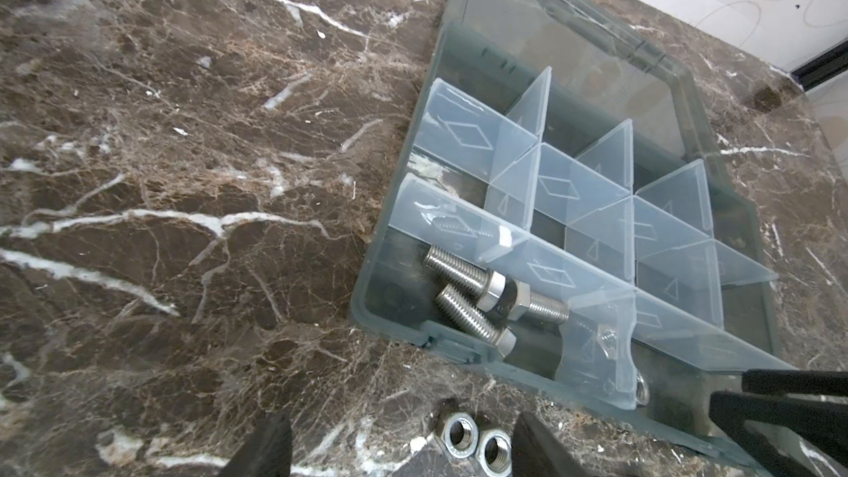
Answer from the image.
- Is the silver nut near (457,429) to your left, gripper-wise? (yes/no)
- No
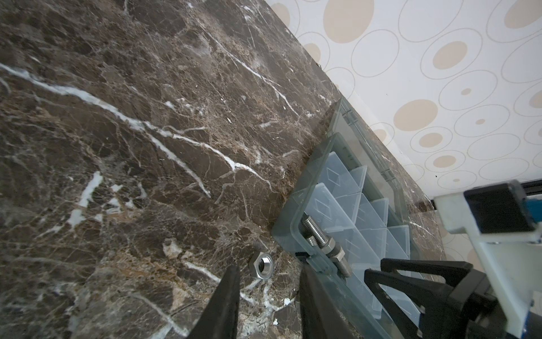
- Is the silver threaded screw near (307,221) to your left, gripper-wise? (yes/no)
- No
